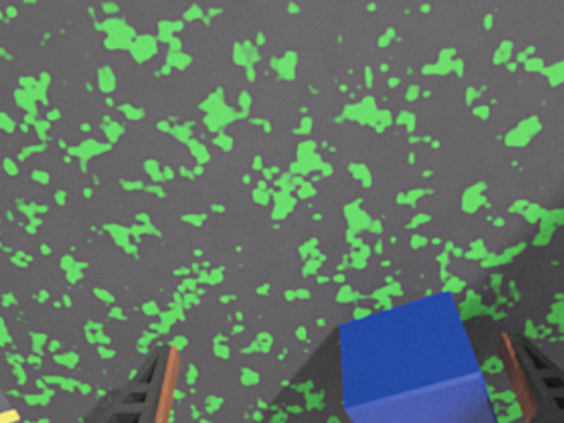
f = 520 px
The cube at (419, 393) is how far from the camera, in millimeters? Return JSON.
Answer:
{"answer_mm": 135}
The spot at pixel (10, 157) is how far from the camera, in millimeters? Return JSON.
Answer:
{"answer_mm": 151}
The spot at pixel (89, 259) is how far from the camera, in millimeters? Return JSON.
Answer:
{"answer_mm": 166}
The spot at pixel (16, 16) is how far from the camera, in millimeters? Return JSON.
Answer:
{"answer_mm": 133}
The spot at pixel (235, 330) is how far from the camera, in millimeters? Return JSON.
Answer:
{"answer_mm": 177}
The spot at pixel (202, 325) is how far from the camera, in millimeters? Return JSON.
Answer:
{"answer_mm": 176}
